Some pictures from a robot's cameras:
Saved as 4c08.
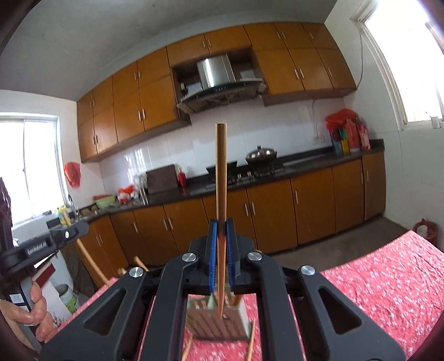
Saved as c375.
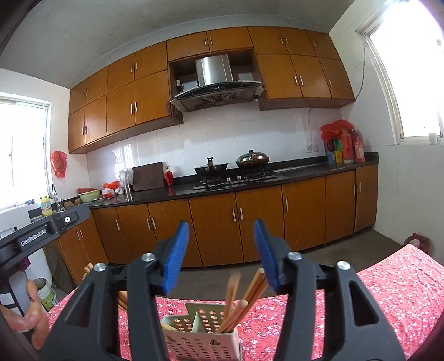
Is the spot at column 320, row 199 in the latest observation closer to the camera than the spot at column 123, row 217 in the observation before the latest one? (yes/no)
Yes

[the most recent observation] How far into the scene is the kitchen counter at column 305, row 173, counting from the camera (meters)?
Roughly 1.41 metres

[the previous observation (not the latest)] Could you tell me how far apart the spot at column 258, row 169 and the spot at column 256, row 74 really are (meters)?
Roughly 1.12 metres

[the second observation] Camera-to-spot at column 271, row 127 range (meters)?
Roughly 1.87 metres

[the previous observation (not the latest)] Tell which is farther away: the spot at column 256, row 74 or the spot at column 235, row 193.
The spot at column 256, row 74

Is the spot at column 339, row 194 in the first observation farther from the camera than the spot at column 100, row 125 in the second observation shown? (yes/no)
No

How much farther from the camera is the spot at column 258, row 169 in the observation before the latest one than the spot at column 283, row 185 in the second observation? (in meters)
0.31 metres

